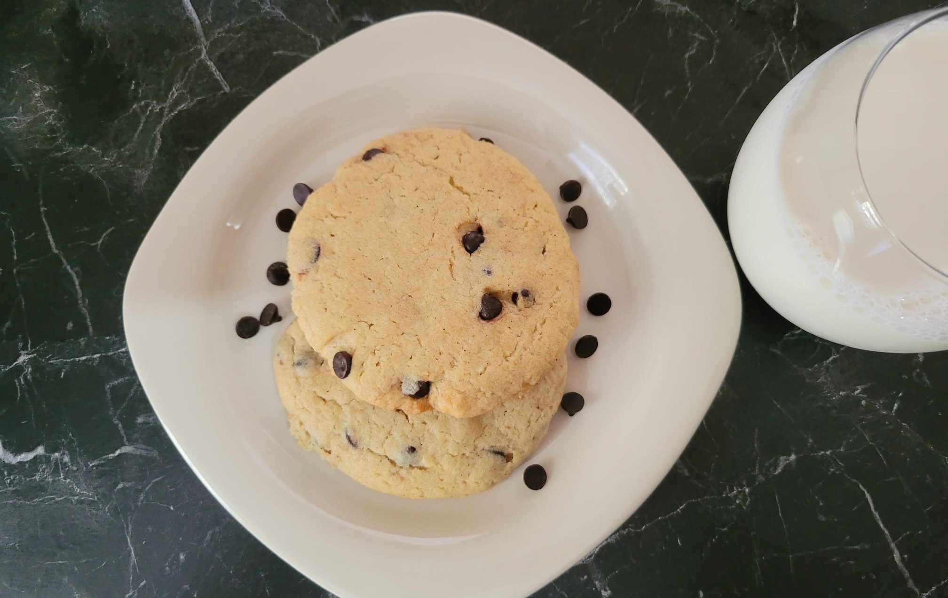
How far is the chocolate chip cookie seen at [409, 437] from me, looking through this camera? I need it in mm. Roughly 221 millimetres from the viewpoint.
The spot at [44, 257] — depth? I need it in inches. 10.3 inches, roughly.
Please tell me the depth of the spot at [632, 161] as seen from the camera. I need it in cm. Roughly 23.6 centimetres from the viewpoint.
